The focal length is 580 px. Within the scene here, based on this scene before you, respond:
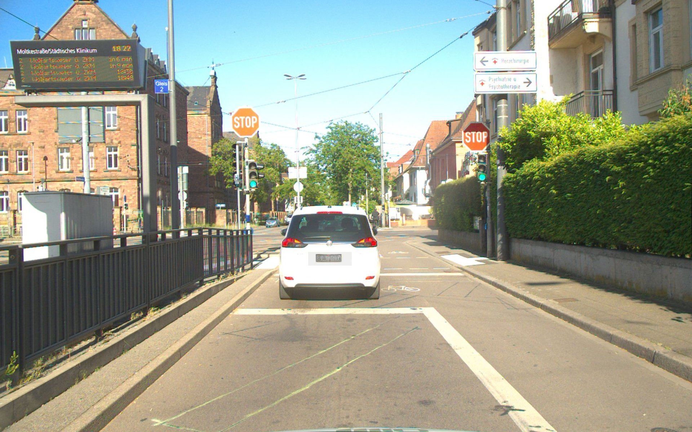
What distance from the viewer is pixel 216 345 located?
6982 mm

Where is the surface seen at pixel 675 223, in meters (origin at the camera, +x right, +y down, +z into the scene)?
(4.65, 0.15, 8.35)

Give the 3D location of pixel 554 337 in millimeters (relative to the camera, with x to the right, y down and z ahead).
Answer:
(2531, 1492, 7279)

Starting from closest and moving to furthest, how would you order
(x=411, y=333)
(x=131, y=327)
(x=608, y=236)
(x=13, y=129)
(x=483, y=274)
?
(x=131, y=327), (x=411, y=333), (x=608, y=236), (x=483, y=274), (x=13, y=129)

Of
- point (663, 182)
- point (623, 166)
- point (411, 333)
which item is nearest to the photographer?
point (411, 333)

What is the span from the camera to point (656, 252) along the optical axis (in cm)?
948

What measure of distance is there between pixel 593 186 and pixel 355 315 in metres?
5.26

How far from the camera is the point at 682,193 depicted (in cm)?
814

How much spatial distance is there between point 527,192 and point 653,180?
226 inches

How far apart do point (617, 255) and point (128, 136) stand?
2134 inches

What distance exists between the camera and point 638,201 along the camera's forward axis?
9.30 metres

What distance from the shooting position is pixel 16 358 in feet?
13.7

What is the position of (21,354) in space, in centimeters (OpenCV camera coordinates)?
(-238, 98, 419)

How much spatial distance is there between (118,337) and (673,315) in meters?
6.81

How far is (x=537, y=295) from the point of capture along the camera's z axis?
33.5 feet

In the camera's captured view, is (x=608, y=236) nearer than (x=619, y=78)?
Yes

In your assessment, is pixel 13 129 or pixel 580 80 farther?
pixel 13 129

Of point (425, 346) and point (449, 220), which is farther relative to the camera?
point (449, 220)

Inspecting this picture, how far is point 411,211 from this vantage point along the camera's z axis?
212 ft

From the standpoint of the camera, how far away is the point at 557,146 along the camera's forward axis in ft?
43.8

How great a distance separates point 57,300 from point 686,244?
794 cm

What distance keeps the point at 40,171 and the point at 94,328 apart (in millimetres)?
59989

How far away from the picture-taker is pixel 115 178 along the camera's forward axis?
56.9m
